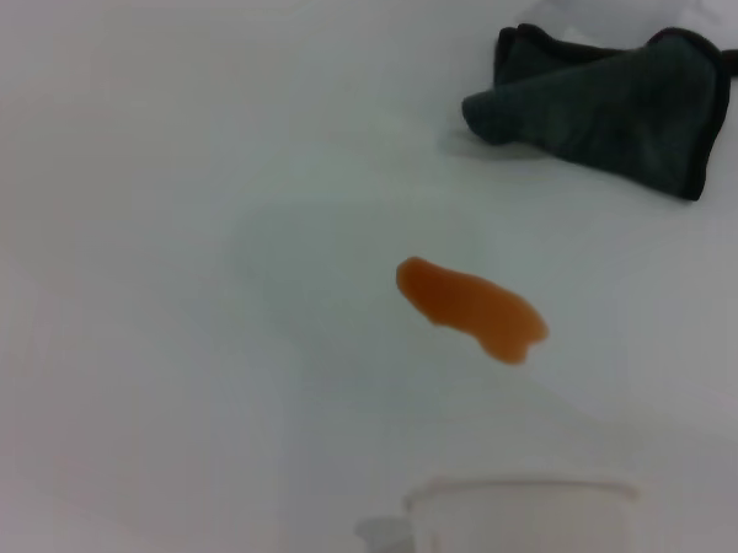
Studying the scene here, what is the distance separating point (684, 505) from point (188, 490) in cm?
16.5

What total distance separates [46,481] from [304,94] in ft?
0.67

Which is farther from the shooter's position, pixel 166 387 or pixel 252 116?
pixel 252 116

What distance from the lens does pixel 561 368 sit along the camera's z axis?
283 millimetres

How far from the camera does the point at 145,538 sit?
0.23m

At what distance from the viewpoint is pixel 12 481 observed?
235 mm

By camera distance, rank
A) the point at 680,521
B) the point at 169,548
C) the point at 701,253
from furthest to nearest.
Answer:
the point at 701,253 > the point at 680,521 > the point at 169,548

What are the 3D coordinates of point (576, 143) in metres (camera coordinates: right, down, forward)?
(0.093, -0.060, 0.340)

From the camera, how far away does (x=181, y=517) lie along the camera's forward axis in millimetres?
234

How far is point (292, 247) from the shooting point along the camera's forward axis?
301 mm

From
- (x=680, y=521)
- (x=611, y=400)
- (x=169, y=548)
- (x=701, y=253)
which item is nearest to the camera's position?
(x=169, y=548)

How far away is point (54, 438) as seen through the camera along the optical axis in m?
0.24

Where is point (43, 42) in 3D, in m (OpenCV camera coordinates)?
(-0.152, -0.110, 0.353)

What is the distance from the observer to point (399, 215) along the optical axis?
317 mm

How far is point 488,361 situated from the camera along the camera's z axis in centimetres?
28.0

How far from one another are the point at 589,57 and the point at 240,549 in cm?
28.0

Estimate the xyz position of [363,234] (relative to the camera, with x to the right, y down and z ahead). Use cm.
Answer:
(-0.2, -1.8, 30.9)

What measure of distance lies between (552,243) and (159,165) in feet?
0.56

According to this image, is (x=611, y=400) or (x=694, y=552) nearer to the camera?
(x=694, y=552)

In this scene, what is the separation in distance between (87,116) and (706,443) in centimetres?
28.2

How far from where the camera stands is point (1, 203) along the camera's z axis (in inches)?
11.67

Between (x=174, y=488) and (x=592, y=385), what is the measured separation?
0.15m

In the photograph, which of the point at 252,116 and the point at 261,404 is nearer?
the point at 261,404
